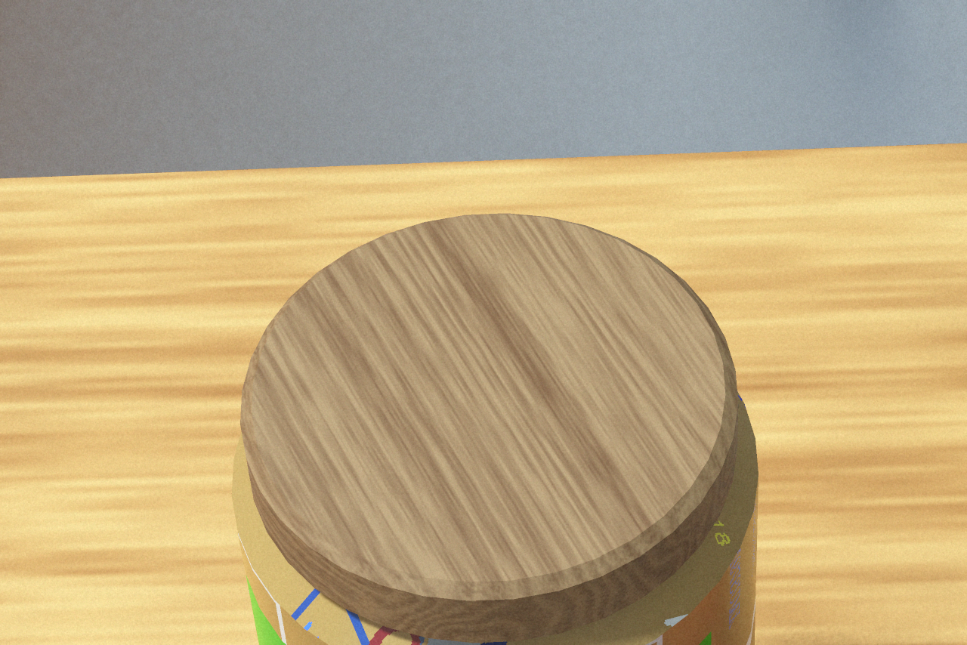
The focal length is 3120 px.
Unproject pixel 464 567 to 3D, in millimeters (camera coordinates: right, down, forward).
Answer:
(-3, 37, 467)

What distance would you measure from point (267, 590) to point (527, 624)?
4.6 cm

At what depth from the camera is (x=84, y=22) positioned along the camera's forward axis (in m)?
2.139

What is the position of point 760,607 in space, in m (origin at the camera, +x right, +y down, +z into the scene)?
(0.057, 0.059, 0.643)

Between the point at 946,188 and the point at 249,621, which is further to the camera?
the point at 946,188

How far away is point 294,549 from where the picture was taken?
0.479 meters

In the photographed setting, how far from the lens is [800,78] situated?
81.40 inches

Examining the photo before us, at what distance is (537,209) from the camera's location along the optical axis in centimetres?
71.9

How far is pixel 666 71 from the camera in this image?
207.8 cm

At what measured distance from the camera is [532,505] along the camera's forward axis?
0.473 metres

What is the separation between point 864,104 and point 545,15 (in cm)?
22.9

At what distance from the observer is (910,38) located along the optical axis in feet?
6.844

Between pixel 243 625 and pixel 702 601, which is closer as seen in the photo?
pixel 702 601

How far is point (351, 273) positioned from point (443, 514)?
5.2 centimetres

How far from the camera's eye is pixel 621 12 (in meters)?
2.117

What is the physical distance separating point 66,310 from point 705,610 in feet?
0.847

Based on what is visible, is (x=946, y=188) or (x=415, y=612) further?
(x=946, y=188)

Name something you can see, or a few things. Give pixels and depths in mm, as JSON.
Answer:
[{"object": "jar", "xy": [496, 449], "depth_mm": 481}]
